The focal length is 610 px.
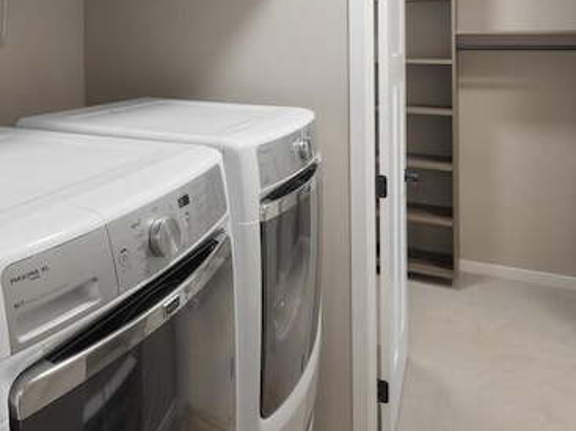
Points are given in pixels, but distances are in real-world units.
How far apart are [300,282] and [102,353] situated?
3.10ft

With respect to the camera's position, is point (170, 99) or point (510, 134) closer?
point (170, 99)

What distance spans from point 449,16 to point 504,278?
176 centimetres

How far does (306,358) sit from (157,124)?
2.62 ft

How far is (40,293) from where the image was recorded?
2.23 ft

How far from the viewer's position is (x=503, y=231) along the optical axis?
4153mm

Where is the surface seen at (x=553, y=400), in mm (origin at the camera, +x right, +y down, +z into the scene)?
(1175, 819, 2856)

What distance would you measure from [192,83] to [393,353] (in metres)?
1.32

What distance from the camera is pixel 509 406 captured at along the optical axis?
280 centimetres

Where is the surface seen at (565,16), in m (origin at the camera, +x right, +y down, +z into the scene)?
(1.63, -1.18, 3.65)

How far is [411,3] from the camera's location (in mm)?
3972

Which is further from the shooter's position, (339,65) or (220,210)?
(339,65)

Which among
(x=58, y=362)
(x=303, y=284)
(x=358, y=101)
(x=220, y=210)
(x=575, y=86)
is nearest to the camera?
(x=58, y=362)

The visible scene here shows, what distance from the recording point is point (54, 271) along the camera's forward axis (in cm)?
70

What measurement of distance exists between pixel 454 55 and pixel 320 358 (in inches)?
90.3

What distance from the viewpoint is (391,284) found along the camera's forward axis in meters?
2.45

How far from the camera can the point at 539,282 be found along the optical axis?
4.11 metres

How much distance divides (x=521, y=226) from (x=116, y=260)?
147 inches

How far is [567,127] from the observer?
385cm

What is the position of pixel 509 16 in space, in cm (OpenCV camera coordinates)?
(135, -122, 376)

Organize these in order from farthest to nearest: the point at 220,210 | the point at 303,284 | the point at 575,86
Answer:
the point at 575,86, the point at 303,284, the point at 220,210

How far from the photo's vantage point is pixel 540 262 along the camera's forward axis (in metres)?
4.10

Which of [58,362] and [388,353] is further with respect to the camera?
[388,353]
